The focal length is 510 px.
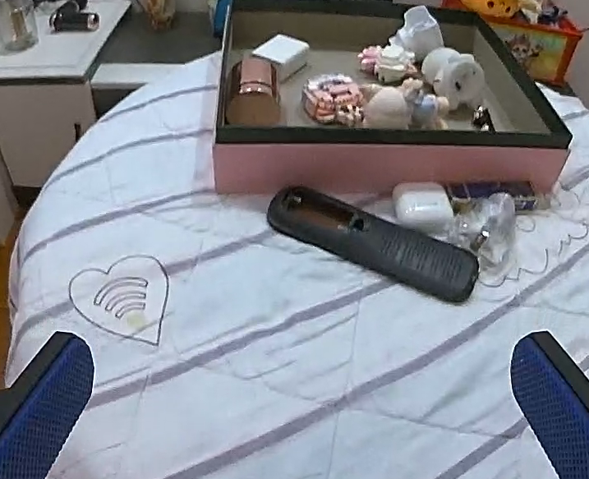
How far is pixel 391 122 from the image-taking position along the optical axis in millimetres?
395

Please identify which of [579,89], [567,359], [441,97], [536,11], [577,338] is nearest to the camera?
[567,359]

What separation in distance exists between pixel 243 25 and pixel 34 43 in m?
0.818

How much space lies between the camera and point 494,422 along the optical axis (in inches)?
10.39

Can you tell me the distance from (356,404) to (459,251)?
0.443 ft

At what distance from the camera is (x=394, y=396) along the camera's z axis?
0.276 m

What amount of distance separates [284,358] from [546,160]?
26.2cm

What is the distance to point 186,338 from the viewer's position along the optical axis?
11.46 inches

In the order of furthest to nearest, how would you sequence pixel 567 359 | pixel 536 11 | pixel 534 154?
pixel 536 11 → pixel 534 154 → pixel 567 359

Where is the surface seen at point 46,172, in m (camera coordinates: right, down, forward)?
(-0.645, -0.161, 1.196)

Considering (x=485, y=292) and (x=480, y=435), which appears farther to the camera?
(x=485, y=292)

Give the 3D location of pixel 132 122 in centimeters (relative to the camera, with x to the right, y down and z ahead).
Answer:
(-14.3, -10.1, 42.0)

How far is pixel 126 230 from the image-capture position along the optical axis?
1.113ft

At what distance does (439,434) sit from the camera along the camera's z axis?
0.260m

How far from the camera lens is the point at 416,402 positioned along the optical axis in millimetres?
273

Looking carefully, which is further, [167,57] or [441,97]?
[167,57]

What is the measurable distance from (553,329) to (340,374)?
14.9 centimetres

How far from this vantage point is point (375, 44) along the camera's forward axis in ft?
1.723

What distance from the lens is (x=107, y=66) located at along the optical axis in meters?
1.048

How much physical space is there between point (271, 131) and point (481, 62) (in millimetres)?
304

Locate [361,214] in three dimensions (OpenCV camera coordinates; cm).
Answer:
(4.7, -1.8, 35.5)

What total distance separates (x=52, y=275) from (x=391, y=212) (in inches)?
9.68

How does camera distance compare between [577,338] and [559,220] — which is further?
[559,220]
